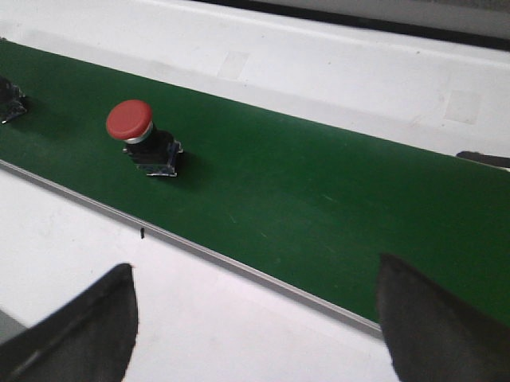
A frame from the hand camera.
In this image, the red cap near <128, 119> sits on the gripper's left.
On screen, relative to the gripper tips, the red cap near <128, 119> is higher.
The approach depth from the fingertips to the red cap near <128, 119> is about 20 cm.
